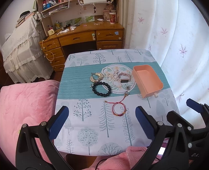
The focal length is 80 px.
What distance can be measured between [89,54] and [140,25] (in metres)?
0.520

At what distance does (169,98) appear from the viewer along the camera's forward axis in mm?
340

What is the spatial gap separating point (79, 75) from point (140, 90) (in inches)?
13.49

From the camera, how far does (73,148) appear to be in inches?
9.32

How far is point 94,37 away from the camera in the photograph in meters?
0.921

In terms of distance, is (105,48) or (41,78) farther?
(41,78)

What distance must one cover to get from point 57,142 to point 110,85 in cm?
38.2

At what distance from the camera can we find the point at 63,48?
1002 mm

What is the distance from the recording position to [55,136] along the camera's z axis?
0.205ft

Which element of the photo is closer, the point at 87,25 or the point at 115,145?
the point at 115,145

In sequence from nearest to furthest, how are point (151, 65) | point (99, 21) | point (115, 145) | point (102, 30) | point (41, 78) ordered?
point (115, 145) → point (151, 65) → point (102, 30) → point (99, 21) → point (41, 78)

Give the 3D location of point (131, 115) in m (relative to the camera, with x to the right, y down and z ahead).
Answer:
(0.126, 0.141, 0.317)

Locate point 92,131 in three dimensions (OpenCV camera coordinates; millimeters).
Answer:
(-42, 198, 284)

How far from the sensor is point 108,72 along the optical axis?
1.493ft

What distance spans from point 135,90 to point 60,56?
3.805 feet

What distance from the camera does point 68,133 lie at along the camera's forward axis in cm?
27.4

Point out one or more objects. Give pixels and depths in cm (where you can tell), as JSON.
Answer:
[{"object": "gold leaf-pattern bracelet", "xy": [95, 77]}, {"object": "black round-bead bracelet", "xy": [102, 89]}, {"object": "white pearl necklace", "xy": [111, 77]}, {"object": "pink-strapped rectangular watch", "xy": [124, 78], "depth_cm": 43.2}, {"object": "worktop", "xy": [91, 130], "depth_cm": 28.5}]

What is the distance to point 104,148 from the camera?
9.41 inches
